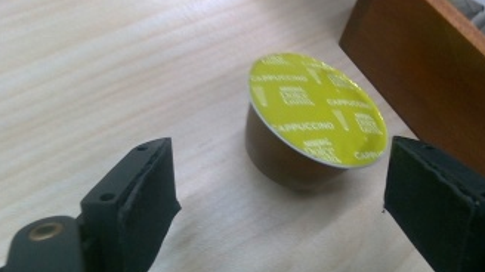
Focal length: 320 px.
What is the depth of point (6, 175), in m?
0.129
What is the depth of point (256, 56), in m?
0.159
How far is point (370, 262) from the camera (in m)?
0.125
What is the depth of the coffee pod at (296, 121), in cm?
11.3
